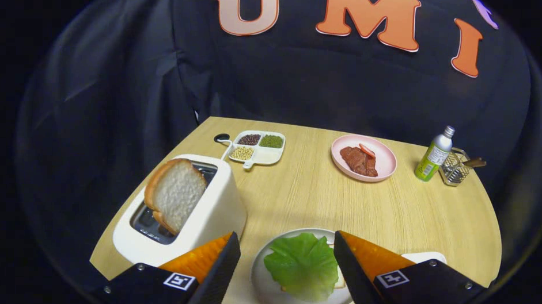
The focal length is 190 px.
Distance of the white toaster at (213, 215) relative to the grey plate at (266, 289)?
~6.8 inches
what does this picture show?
a gripper reaches over a wooden table set with a toaster, a plate with lettuce, and some other food items.
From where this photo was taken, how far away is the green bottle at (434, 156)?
Estimated at 14.4 inches.
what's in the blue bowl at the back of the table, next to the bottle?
the bowl is pink, and it holds reddish-brown pieces of food.
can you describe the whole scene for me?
a light wooden table stands in front of a dark cloth backdrop with big orange letters on it. on the table are a white toaster with bread, a divided dish of small foods, a pink bowl, a green and white bottle, a metal wire holder, and a plate with lettuce. two orange and black gripper fingers reach in from the bottom edge.
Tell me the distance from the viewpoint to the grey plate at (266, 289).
The depth is 8.6 inches.
